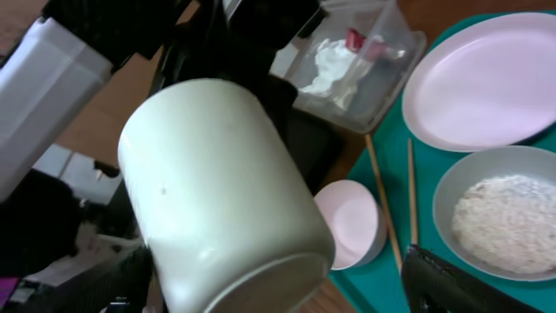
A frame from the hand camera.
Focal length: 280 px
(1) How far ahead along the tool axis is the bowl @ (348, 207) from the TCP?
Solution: Around 27.2 centimetres forward.
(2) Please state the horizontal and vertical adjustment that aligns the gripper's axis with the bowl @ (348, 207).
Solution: Shift 10.5 centimetres to the right and 16.9 centimetres down.
